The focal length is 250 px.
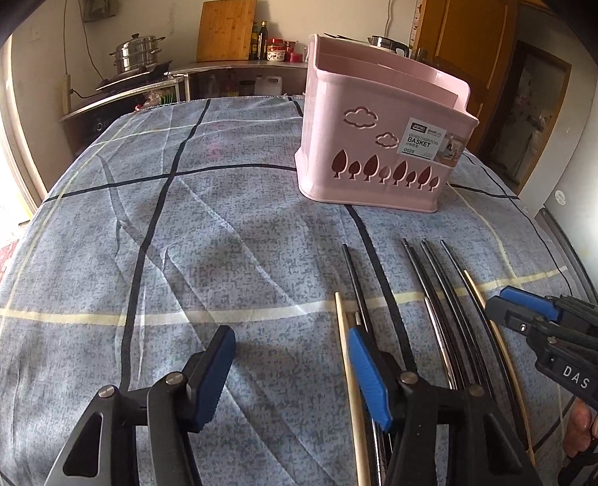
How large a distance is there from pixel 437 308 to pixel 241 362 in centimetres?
13.2

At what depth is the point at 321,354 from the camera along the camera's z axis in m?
0.119

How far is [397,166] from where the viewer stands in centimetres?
19.2

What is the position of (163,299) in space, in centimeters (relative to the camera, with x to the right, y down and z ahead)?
(-8.2, 3.2, 12.8)

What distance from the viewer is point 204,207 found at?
186 millimetres

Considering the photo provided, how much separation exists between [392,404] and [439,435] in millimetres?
81

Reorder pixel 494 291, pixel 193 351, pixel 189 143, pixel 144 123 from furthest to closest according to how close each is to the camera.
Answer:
pixel 144 123 → pixel 189 143 → pixel 494 291 → pixel 193 351

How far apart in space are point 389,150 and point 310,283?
0.410 feet

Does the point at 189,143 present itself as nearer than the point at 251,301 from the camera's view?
No

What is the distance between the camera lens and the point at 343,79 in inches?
5.35

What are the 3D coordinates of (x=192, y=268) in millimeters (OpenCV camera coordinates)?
(-68, 15, 144)

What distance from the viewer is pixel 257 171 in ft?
0.749

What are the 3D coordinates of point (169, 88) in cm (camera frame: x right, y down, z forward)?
(-60.3, -75.8, 87.8)

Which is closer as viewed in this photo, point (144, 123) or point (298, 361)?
point (298, 361)

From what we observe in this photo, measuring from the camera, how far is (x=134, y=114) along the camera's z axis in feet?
1.226

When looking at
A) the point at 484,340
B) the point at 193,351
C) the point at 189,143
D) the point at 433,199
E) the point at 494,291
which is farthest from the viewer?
the point at 189,143

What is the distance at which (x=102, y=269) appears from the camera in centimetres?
13.4

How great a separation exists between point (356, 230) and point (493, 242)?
17.1 centimetres

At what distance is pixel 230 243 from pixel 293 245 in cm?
4.3

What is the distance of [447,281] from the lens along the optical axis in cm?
16.3

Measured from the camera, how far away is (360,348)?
0.094 m

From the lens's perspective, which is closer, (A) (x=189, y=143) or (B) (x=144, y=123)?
(A) (x=189, y=143)

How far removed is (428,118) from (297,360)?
0.637 feet
